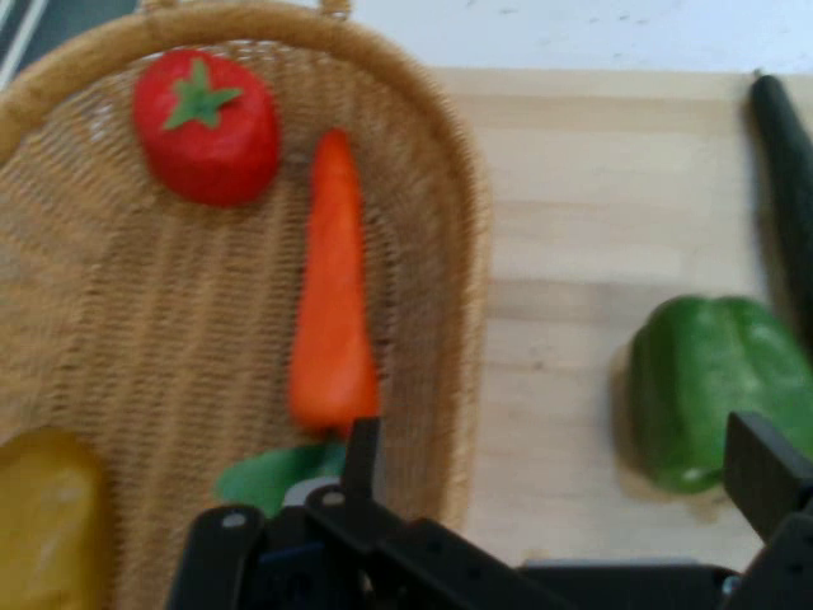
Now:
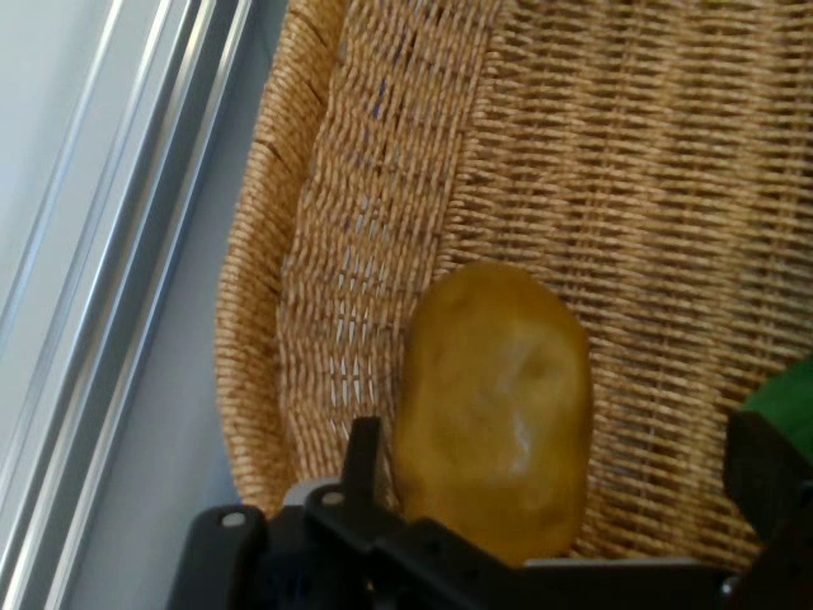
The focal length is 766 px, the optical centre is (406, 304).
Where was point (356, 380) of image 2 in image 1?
out of view
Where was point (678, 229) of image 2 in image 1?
[199, 401]
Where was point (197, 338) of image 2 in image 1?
out of view
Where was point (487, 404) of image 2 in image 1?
[13, 527]
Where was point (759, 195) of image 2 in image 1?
[251, 377]
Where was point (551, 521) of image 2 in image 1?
[53, 607]
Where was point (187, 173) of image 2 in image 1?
out of view
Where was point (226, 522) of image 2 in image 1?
on the gripper
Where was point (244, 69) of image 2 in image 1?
out of view
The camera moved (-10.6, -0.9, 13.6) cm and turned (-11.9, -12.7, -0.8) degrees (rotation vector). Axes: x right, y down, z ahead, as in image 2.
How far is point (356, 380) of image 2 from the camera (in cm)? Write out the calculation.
Match in image 1: out of view, so can't triangulate
Estimated depth ≈ 26.5 cm
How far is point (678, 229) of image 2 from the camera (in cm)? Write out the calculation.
Match in image 1: (199, 401)
Lens distortion: small
Corrected for the turn = (199, 401) rotated by (11.9, 12.7, 0.8) degrees = (374, 238)
Parallax in x = 374 − 678 = -304 px
Pixels from centre = 374 − 406 = -32 px
Depth = (focal length × move right − pixels from centre × move ahead) / parallax = (766 × (-10.6) − (-32) × 13.6) / (-304) = (-8119.6 − (-435.2)) / (-304) = -7684.4 / (-304) = 25.3 cm
